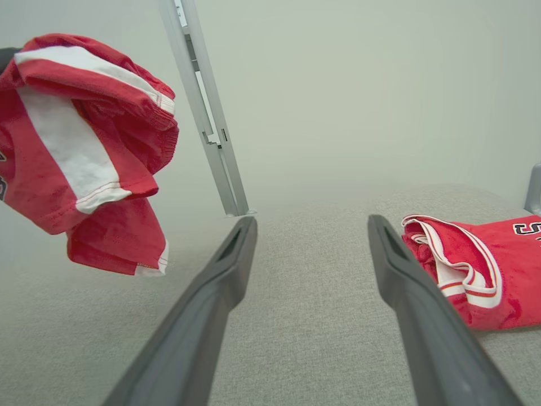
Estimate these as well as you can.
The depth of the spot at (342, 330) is 0.275 m.
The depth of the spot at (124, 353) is 0.311 m.
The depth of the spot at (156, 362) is 0.059 m.
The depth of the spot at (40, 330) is 0.374 m.
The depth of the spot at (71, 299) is 0.422 m.
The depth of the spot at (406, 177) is 0.821 m.
